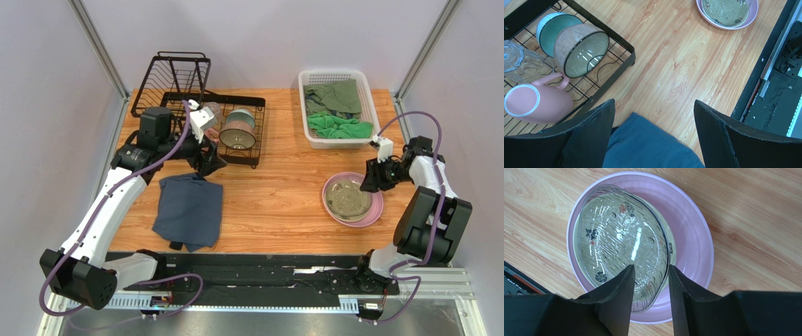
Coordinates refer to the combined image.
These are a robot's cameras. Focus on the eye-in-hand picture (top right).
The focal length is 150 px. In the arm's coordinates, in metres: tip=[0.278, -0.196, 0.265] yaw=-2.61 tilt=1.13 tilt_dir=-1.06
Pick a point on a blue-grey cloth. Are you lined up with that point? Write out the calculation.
Blue-grey cloth: pixel (651, 146)
Going straight down, the gripper lands at: (649, 117)
Error right in the image: about 0.004 m
Error up in the image: about -0.067 m
Image right, in the arm's axes = (cos(yaw), sin(yaw)) = (cos(-2.61), sin(-2.61)) = (-0.862, -0.507)
Image up, in the arm's axes = (-sin(yaw), cos(yaw)) = (0.507, -0.862)
Move = error right * image right + error up * image up = 0.004 * (-0.862, -0.507) + (-0.067) * (0.507, -0.862) = (-0.037, 0.056) m
Target = tip + move = (0.278, -0.196) + (-0.037, 0.056) = (0.241, -0.140) m
Distance to move = sqrt((-0.037)^2 + 0.056^2) = 0.067 m
Lined up (within 0.02 m)? 0.067 >= 0.02, so no
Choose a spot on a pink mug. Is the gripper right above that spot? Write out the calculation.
Pink mug: pixel (539, 103)
Going straight down, the gripper lands at: (649, 117)
Error right in the image: about -0.195 m
Error up in the image: about 0.014 m
Image right, in the arm's axes = (cos(yaw), sin(yaw)) = (cos(-2.61), sin(-2.61)) = (-0.862, -0.507)
Image up, in the arm's axes = (-sin(yaw), cos(yaw)) = (0.507, -0.862)
Move = error right * image right + error up * image up = -0.195 * (-0.862, -0.507) + 0.014 * (0.507, -0.862) = (0.175, 0.087) m
Target = tip + move = (0.278, -0.196) + (0.175, 0.087) = (0.453, -0.109) m
Distance to move = sqrt(0.175^2 + 0.087^2) = 0.195 m
Lined up (within 0.02 m)? 0.195 >= 0.02, so no
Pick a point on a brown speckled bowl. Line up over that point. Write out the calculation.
Brown speckled bowl: pixel (584, 52)
Going straight down, the gripper lands at: (649, 117)
Error right in the image: about -0.157 m
Error up in the image: about 0.142 m
Image right, in the arm's axes = (cos(yaw), sin(yaw)) = (cos(-2.61), sin(-2.61)) = (-0.862, -0.507)
Image up, in the arm's axes = (-sin(yaw), cos(yaw)) = (0.507, -0.862)
Move = error right * image right + error up * image up = -0.157 * (-0.862, -0.507) + 0.142 * (0.507, -0.862) = (0.207, -0.043) m
Target = tip + move = (0.278, -0.196) + (0.207, -0.043) = (0.485, -0.239) m
Distance to move = sqrt(0.207^2 + (-0.043)^2) = 0.211 m
Already lined up (within 0.02 m)? 0.211 >= 0.02, so no
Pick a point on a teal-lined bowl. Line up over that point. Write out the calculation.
Teal-lined bowl: pixel (556, 31)
Going straight down, the gripper lands at: (649, 117)
Error right in the image: about -0.207 m
Error up in the image: about 0.173 m
Image right, in the arm's axes = (cos(yaw), sin(yaw)) = (cos(-2.61), sin(-2.61)) = (-0.862, -0.507)
Image up, in the arm's axes = (-sin(yaw), cos(yaw)) = (0.507, -0.862)
Move = error right * image right + error up * image up = -0.207 * (-0.862, -0.507) + 0.173 * (0.507, -0.862) = (0.266, -0.044) m
Target = tip + move = (0.278, -0.196) + (0.266, -0.044) = (0.544, -0.240) m
Distance to move = sqrt(0.266^2 + (-0.044)^2) = 0.270 m
Already lined up (within 0.02 m)? 0.270 >= 0.02, so no
